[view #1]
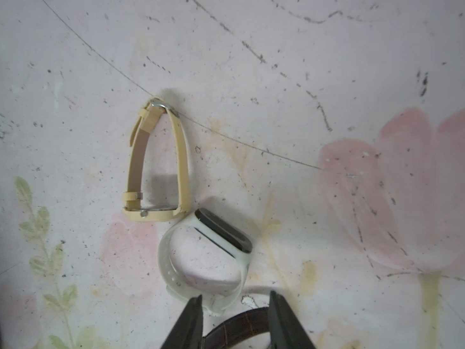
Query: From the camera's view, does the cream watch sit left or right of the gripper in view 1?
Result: Left
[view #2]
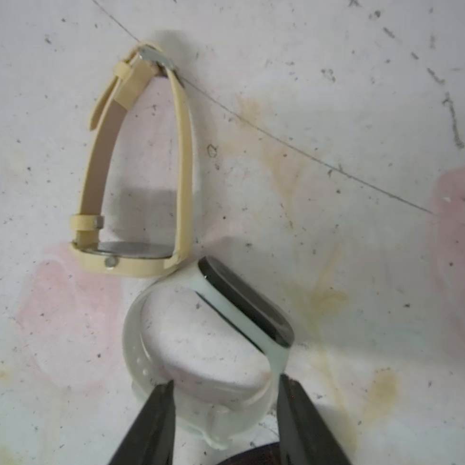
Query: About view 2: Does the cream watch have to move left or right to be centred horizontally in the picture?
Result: Right
